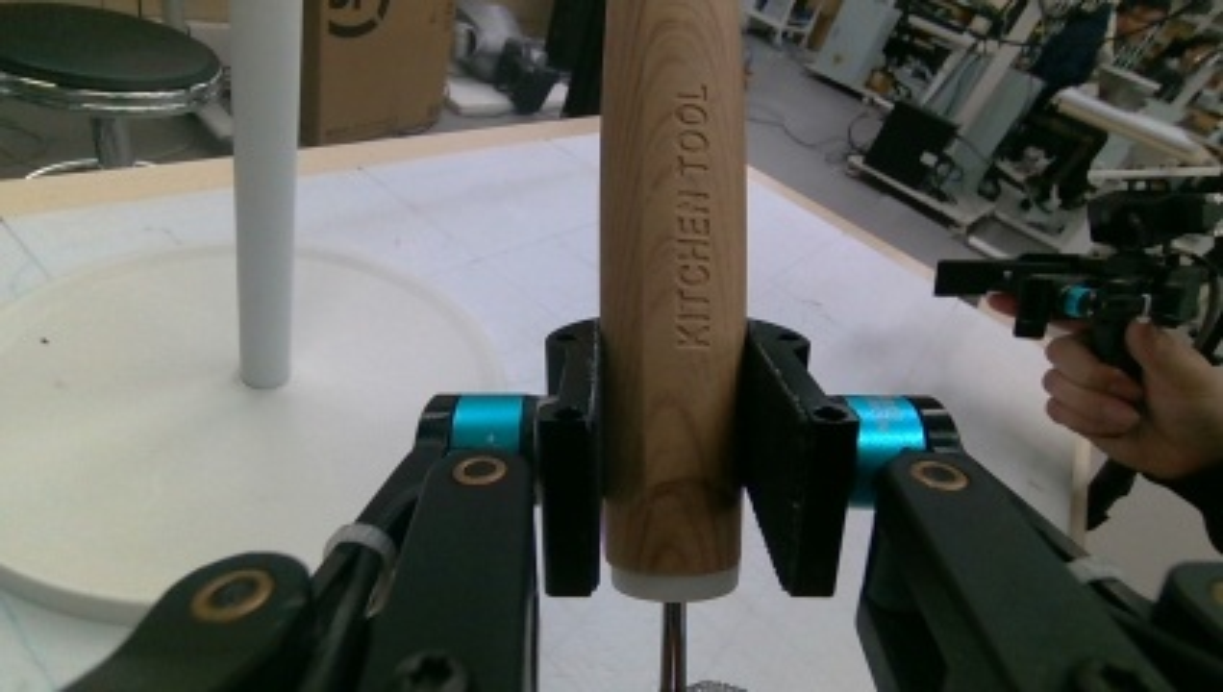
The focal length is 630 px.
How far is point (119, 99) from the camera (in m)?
0.863
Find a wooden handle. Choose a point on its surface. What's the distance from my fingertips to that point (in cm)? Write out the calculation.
Where the fingertips would meet: at (665, 387), depth ≈ 11.4 cm
Wooden handle: at (673, 237), depth ≈ 8.3 cm
Forward = object depth - fingertip depth = 8.3 - 11.4 = -3.1 cm
Right of the fingertips ≈ -0.1 cm
Down from the fingertips ≈ -2.2 cm
Straight-line distance = sqrt(forward^2 + right^2 + down^2) = sqrt((-3.1)^2 + (-0.1)^2 + (-2.2)^2) = 3.8 cm
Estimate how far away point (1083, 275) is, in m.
0.373
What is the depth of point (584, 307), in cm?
40.4
